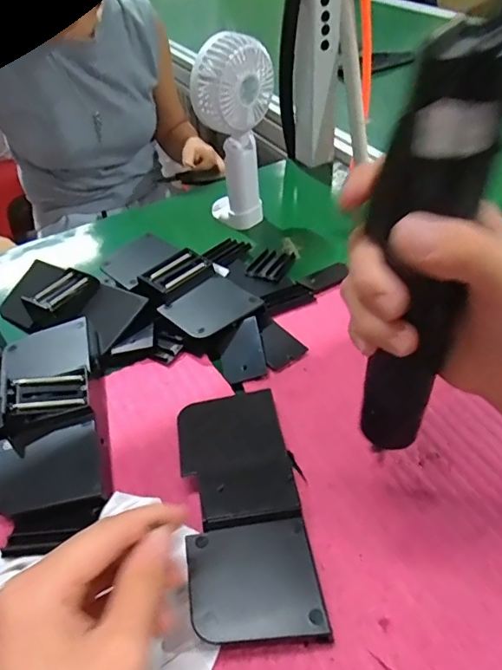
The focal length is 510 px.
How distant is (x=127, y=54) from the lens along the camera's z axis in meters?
0.83

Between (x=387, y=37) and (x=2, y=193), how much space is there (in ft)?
3.79

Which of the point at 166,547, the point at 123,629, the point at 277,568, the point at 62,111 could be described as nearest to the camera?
the point at 123,629

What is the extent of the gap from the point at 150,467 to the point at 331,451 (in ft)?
0.42

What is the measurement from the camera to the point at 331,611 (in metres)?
0.29

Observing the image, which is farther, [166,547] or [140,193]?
[140,193]

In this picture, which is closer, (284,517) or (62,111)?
(284,517)

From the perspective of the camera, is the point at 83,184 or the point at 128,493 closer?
the point at 128,493

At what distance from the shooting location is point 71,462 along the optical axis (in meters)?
0.35

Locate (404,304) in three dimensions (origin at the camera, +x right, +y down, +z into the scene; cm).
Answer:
(6.5, -1.3, 21.7)

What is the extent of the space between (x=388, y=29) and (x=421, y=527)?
4.189 ft

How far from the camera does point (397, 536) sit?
12.45 inches

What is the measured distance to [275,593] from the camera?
10.92 inches

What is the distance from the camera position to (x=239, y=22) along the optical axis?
2330 millimetres

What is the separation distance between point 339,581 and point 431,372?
13.7 cm

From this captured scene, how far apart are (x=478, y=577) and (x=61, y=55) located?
848mm

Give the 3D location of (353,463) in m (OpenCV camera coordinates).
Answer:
(0.071, 0.089, 0.354)

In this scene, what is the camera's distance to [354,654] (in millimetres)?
271

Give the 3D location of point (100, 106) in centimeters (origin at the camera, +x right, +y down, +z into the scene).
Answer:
(-24.6, -37.4, 83.6)

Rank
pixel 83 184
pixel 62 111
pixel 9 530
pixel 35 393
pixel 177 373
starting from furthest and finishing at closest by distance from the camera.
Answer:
1. pixel 83 184
2. pixel 62 111
3. pixel 177 373
4. pixel 35 393
5. pixel 9 530

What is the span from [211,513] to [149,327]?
196 mm

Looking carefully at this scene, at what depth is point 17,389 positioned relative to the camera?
1.214ft

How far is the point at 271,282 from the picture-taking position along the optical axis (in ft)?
1.67
